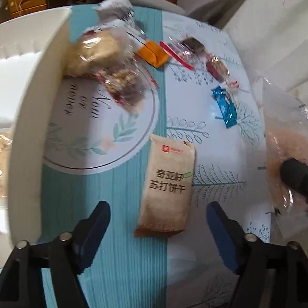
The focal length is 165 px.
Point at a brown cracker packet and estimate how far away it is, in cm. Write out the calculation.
Position in the image: (167, 192)
Endpoints: (160, 233), (174, 140)
Size in the image = √((174 − 160)² + (233 − 140)²) = 94 px
Actual size ≈ 12.2 cm
Depth = focal length × actual size / size in the image = 165 × 12.2 / 94 = 21.4 cm
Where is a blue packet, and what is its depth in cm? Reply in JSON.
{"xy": [224, 109], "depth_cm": 24.8}
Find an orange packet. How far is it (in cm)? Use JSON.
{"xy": [154, 53], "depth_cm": 21.9}
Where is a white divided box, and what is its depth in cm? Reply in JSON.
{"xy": [32, 131], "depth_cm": 12.7}
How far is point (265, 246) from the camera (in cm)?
6.3
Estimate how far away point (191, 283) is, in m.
0.198
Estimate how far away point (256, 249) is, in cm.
6.1
